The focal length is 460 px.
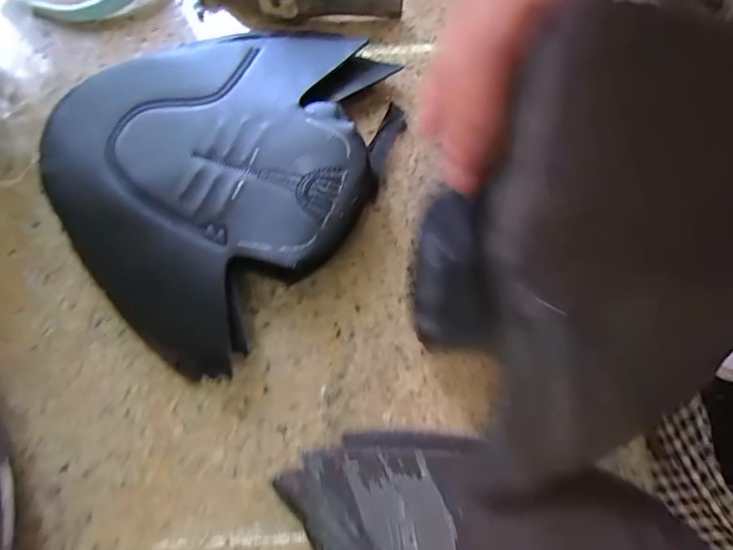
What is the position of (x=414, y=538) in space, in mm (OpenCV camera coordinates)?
(20, 112, 194)

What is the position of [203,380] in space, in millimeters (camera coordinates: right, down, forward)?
(-83, 54, 235)

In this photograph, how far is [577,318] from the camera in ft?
0.587

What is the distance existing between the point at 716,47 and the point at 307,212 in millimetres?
176

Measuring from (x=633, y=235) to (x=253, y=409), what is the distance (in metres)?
0.188

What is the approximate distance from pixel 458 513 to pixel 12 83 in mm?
365

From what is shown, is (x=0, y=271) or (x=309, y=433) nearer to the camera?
(x=309, y=433)

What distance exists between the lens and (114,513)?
0.720ft

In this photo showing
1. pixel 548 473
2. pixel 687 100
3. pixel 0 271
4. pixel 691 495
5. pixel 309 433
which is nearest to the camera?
pixel 687 100

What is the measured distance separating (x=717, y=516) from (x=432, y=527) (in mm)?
212

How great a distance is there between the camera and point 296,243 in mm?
228

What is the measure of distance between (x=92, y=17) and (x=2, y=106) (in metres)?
0.085

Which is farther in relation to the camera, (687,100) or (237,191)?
(237,191)

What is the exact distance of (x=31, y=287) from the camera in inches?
10.06

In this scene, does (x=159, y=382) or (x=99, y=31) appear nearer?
(x=159, y=382)

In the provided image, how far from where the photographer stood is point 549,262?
180 mm

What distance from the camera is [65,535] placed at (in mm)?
218

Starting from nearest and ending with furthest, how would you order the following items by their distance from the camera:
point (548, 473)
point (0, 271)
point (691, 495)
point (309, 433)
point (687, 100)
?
point (687, 100), point (548, 473), point (309, 433), point (0, 271), point (691, 495)

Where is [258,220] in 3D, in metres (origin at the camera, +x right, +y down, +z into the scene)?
(-0.056, -0.028, 0.235)

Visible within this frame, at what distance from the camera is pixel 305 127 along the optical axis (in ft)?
0.819

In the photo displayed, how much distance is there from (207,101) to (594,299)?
228mm

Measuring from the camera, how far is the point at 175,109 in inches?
10.39

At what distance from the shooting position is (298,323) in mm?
242
